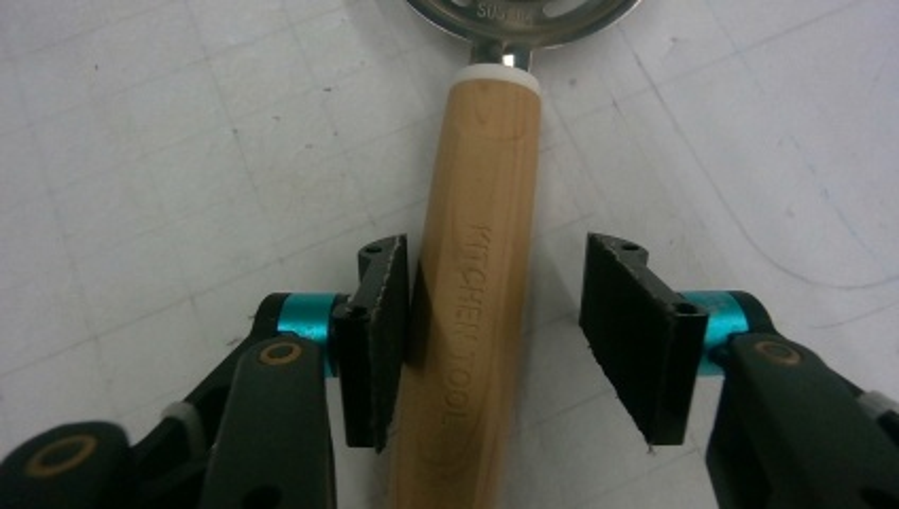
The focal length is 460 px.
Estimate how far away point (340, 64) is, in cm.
12.1
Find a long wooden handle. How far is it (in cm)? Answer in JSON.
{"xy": [461, 372], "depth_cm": 9.0}
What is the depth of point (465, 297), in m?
0.092
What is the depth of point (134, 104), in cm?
12.0
